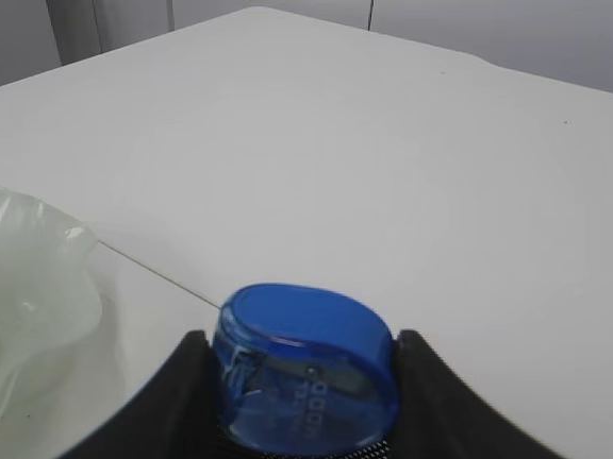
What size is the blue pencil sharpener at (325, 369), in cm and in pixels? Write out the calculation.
Physical size ≈ 3.5 cm
Endpoints: (219, 369), (390, 369)
Size in the image = 390 − 219 = 171 px
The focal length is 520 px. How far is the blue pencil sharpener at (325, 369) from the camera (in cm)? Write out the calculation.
Depth = focal length × physical size / size in the image = 520 × 3.5 / 171 = 10.6 cm
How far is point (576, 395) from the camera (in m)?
0.300
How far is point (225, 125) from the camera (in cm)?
56.0
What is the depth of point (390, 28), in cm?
88.9
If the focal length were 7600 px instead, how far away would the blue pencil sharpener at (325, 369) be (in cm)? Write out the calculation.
Depth = focal length × physical size / size in the image = 7600 × 3.5 / 171 = 155.6 cm
